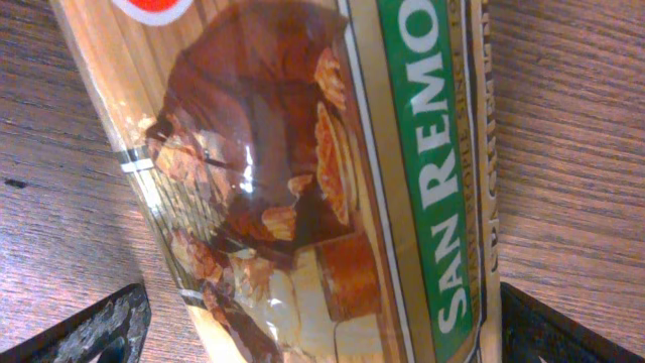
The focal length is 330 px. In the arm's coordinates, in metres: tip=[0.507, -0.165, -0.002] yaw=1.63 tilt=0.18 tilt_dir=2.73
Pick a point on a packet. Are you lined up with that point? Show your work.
Packet: at (294, 111)
Spot straight below the gripper: (317, 288)
Offset right in the image ≈ -0.006 m
Offset up in the image ≈ 0.055 m
Image right, in the arm's axes = (cos(yaw), sin(yaw)) = (cos(1.63), sin(1.63)) = (-0.059, 0.998)
Image up, in the arm's axes = (-sin(yaw), cos(yaw)) = (-0.998, -0.059)
Move = offset right × image right + offset up × image up = -0.006 × (-0.059, 0.998) + 0.055 × (-0.998, -0.059) = (-0.055, -0.009) m
Goal = tip + move = (0.507, -0.165) + (-0.055, -0.009) = (0.452, -0.174) m
Length of the move = √((-0.055)² + (-0.009)²) = 0.056 m
Lined up (within 0.02 m)? 0.056 ≥ 0.02, so no
